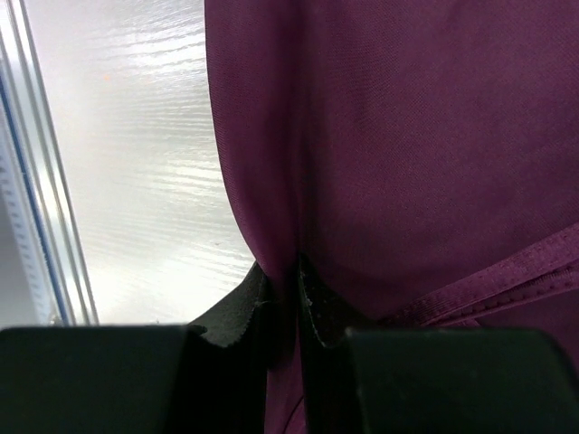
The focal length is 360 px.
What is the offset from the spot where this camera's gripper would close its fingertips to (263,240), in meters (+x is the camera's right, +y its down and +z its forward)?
(-0.007, -0.012, -0.015)

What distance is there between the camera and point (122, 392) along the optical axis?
31mm

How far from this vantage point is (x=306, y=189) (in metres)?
0.135

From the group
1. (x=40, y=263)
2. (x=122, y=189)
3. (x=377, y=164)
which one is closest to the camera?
(x=377, y=164)

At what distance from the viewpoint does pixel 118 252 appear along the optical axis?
0.805ft

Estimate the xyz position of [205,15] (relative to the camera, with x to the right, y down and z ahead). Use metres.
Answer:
(-0.030, -0.075, 0.130)

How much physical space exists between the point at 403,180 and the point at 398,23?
4.7cm

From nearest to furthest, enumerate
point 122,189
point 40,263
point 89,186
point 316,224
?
point 316,224 → point 122,189 → point 89,186 → point 40,263

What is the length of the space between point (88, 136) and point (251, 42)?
0.160 m

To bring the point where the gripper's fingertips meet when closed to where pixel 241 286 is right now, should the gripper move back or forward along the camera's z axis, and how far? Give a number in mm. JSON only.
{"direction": "back", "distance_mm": 35}

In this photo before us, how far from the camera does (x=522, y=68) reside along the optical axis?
0.300 ft

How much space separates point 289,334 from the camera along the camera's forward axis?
0.129m

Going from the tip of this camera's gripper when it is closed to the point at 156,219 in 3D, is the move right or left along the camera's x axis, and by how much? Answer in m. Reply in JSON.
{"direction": "left", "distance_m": 0.075}

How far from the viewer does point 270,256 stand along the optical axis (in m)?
0.133

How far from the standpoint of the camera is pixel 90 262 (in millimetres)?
277

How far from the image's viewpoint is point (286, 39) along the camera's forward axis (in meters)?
0.120

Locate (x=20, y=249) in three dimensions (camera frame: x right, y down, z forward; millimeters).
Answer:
(-271, 32, 354)

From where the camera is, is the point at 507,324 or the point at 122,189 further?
the point at 122,189

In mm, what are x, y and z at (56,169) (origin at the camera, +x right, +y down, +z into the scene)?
(-174, -36, 264)

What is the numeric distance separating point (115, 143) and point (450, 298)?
0.648 feet

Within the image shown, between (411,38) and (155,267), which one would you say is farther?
(155,267)

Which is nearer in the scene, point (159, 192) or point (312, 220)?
point (312, 220)

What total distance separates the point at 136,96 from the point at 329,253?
0.135 m

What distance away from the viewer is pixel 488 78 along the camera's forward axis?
3.77 inches

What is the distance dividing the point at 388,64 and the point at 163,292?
185mm

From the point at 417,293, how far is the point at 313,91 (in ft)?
0.259

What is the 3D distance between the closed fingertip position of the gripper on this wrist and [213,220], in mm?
49
